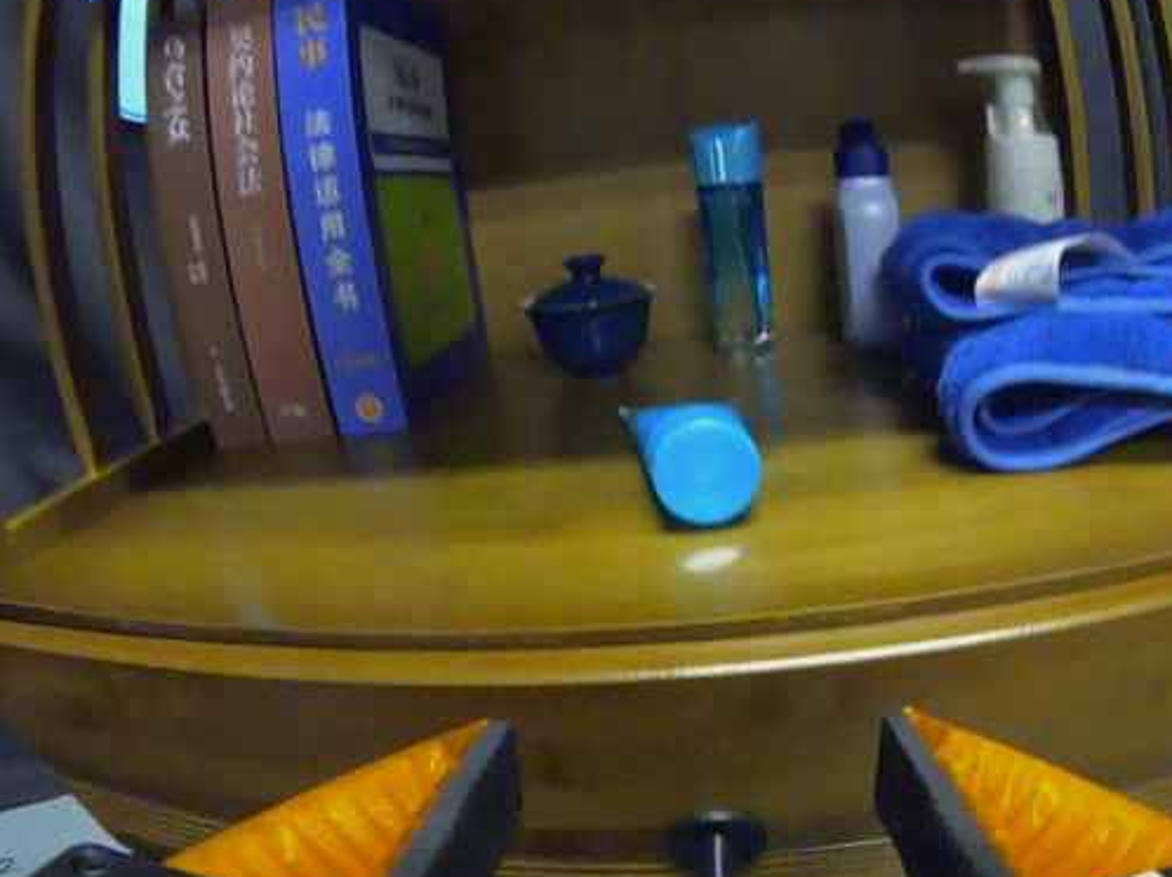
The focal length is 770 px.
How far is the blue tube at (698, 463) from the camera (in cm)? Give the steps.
Actual size ≈ 3.2 cm
Edges: (645, 479), (756, 446)
Apparent size = sqrt((756 - 645)^2 + (479 - 446)^2) = 116 px
Depth = focal length * actual size / apparent size = 770 * 3.2 / 116 = 21.2 cm
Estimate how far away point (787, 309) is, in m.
0.502
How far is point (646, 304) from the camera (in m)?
0.398
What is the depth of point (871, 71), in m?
0.451
